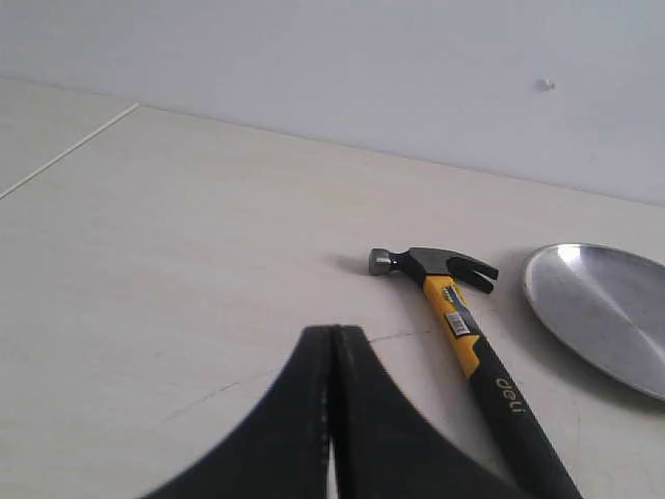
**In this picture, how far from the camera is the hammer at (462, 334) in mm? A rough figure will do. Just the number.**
383

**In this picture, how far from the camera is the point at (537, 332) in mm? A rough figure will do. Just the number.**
432

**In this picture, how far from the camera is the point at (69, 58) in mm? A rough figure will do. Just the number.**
715

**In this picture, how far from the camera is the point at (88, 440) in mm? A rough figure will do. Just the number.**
296

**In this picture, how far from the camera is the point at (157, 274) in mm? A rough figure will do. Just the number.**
427

